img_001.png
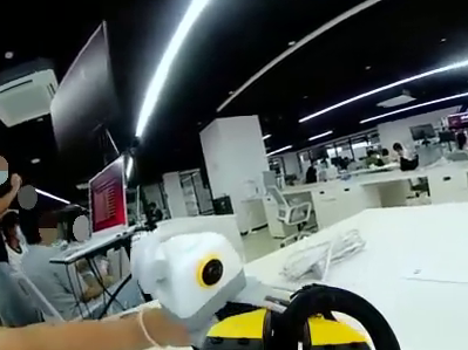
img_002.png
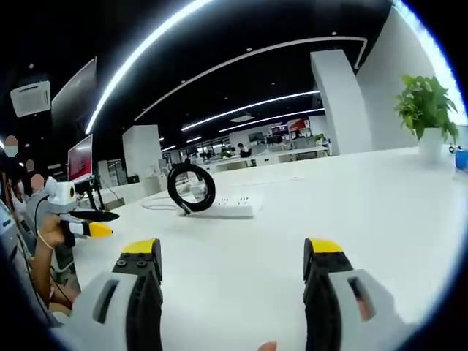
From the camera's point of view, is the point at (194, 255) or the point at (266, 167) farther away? The point at (266, 167).
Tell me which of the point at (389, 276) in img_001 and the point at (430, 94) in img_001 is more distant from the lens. The point at (430, 94) in img_001.
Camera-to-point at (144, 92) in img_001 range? 3.55 meters.
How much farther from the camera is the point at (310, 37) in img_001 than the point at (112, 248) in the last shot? 2.52 meters.
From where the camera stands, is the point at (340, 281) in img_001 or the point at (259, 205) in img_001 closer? The point at (340, 281) in img_001.
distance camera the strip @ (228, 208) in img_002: 0.29 meters.
